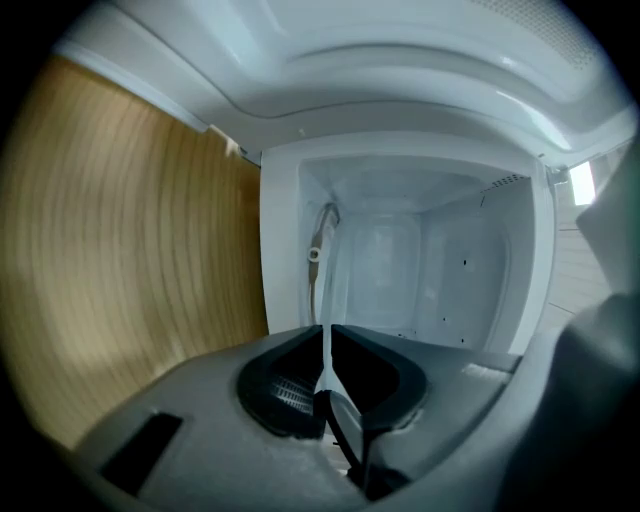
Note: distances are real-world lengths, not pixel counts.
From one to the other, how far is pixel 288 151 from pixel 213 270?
0.086 metres

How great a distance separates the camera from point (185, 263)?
0.208 ft

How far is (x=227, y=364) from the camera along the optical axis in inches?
2.03

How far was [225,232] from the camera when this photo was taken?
89 millimetres

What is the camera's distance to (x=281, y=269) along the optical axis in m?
0.094

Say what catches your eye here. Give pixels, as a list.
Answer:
- clear glass turntable plate (323, 261)

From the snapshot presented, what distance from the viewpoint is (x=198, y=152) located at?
62mm

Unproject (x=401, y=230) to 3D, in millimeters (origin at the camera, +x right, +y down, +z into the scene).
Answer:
(178, -55, 312)

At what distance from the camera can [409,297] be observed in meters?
0.322

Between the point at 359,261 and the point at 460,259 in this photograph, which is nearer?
the point at 460,259

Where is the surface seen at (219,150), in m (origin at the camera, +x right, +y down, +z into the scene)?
(-0.066, -0.068, 0.075)

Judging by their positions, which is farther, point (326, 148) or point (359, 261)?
point (359, 261)

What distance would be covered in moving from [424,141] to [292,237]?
0.093 m

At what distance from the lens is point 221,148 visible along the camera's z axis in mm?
76

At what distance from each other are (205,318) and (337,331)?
8.2 cm

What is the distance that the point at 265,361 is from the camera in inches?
2.21

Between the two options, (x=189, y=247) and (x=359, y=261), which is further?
(x=359, y=261)

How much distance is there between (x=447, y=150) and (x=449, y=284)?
22.5 cm
